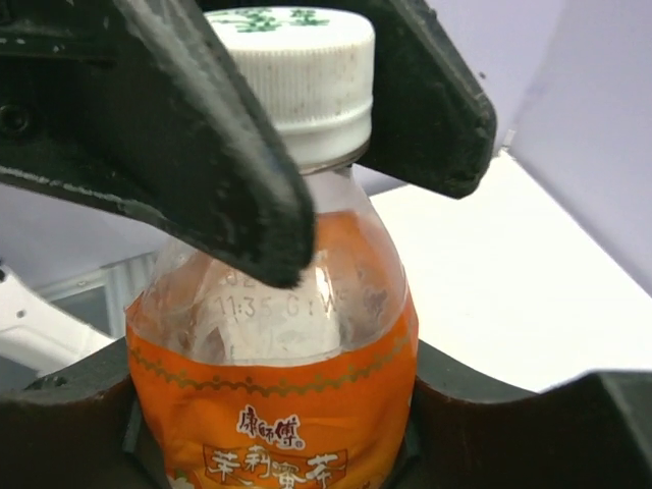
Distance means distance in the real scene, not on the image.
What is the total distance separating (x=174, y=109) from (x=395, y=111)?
4.8 centimetres

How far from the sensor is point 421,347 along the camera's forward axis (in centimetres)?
9.7

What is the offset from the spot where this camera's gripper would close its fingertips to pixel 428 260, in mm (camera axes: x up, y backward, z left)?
(-9, -634, -192)

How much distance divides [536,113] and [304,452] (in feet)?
2.98

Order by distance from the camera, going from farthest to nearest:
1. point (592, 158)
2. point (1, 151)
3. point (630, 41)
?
1. point (592, 158)
2. point (630, 41)
3. point (1, 151)

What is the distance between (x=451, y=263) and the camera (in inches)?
30.66

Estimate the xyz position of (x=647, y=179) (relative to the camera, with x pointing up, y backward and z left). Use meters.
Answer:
(0.095, -0.691, -0.470)

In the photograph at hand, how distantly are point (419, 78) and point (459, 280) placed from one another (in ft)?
2.33

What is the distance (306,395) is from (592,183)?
85.7cm

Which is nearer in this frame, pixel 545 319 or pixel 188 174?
pixel 188 174

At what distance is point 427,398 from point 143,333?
0.04 metres

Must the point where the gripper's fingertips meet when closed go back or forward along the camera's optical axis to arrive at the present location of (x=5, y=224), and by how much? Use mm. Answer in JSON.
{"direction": "forward", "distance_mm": 456}

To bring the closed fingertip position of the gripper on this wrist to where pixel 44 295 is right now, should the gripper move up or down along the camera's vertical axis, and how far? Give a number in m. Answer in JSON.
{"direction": "down", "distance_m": 0.072}

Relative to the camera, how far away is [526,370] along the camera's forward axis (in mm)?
666

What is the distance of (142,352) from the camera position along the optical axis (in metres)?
0.07

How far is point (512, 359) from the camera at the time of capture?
0.68 meters

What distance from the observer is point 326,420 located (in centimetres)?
6.4

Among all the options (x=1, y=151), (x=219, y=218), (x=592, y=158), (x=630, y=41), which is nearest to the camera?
(x=219, y=218)

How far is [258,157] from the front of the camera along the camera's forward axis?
2.10 inches

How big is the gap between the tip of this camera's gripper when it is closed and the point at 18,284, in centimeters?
36.8

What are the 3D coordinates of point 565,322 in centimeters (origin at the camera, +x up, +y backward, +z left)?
(-12.0, -71.4, -36.7)

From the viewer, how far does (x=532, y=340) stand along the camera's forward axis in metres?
0.69

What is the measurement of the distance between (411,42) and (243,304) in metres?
0.06

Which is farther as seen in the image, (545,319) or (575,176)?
(575,176)

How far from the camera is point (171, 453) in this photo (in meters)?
0.07

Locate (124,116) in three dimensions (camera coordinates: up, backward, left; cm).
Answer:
(2.0, -6.5, 3.1)

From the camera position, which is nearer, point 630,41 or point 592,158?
point 630,41
